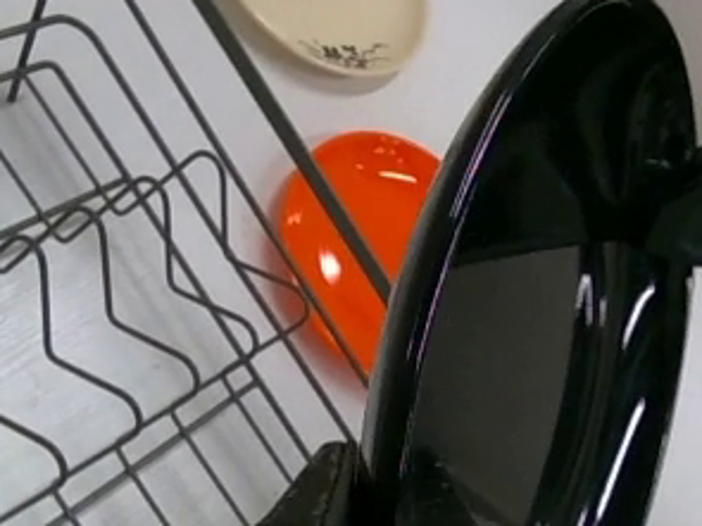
Give me the depth of the spot at pixel x=541, y=453. Report lengths in inches. Round it.
Answer: 8 in
How far into the scene is the spot at pixel x=672, y=291, counting from the camera in inches? Round it.
Answer: 9 in
which is nearer, the spot at pixel x=684, y=20 or the spot at pixel x=15, y=198
Answer: the spot at pixel x=15, y=198
From where this photo was taken, how far away is the spot at pixel x=443, y=420 in inches? Round it.
Answer: 7 in
Give me the depth of the spot at pixel x=46, y=108. Report lengths in inches. Round it.
Answer: 18 in
Give me the range from the camera to the spot at pixel x=13, y=172. Report lengths in inches. Round it.
Answer: 17 in
